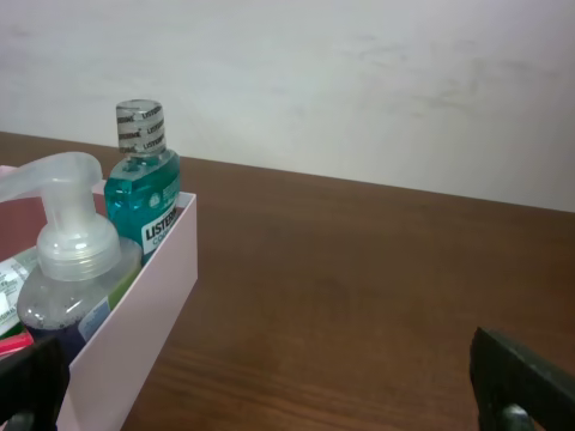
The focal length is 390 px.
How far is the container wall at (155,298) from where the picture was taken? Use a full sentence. From the viewpoint of this photo, the container wall at (155,298) is 26.1 cm away.
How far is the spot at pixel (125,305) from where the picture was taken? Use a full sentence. From the viewpoint of this photo, the spot at pixel (125,305) is 21.4 cm away.
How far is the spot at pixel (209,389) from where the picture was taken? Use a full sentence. From the viewpoint of this photo, the spot at pixel (209,389) is 27.3 cm away.
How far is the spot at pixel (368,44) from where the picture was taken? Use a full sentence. From the viewpoint of this photo, the spot at pixel (368,44) is 53.1 cm away.
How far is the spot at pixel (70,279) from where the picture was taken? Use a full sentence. From the viewpoint of this photo, the spot at pixel (70,279) is 19.7 cm away.
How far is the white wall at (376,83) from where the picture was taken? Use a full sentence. From the viewpoint of this photo, the white wall at (376,83) is 55.3 cm away.
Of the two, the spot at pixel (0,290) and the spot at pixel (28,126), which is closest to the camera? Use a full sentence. Of the spot at pixel (0,290) and the spot at pixel (28,126), the camera is closer to the spot at pixel (0,290).
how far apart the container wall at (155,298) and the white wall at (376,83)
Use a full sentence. The estimated distance from the white wall at (376,83) to the container wall at (155,298) is 43.6 cm.
